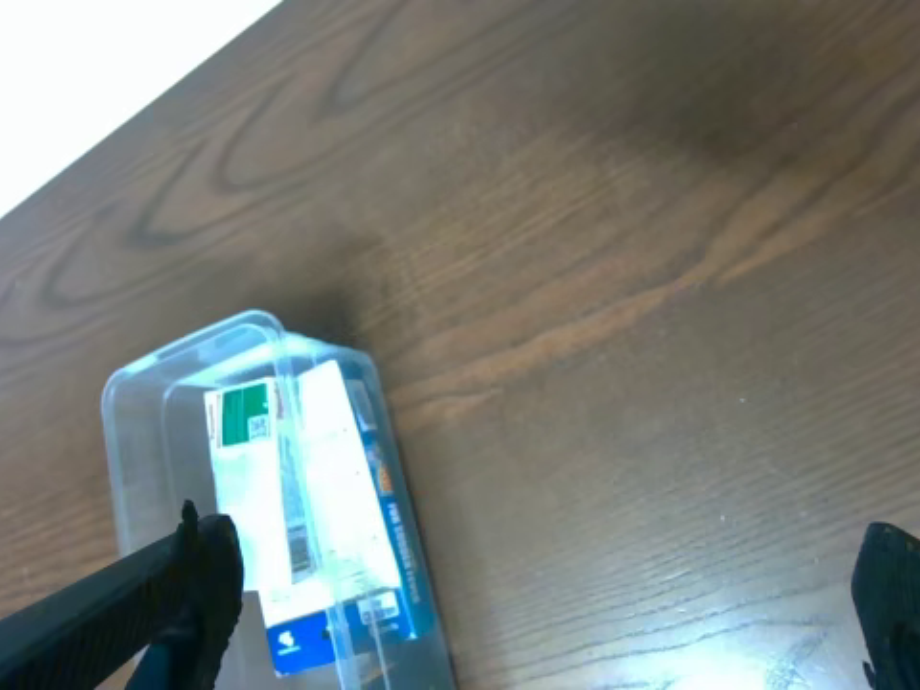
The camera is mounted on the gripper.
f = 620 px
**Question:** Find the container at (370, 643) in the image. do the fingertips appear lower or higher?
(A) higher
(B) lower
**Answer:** A

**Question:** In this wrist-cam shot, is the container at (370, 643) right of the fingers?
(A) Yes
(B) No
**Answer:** B

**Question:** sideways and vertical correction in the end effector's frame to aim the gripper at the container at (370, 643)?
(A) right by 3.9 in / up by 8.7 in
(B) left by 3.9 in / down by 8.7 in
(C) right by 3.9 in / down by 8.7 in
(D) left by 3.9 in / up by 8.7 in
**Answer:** B

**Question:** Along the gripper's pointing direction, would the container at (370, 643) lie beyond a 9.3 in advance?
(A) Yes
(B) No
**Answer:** B

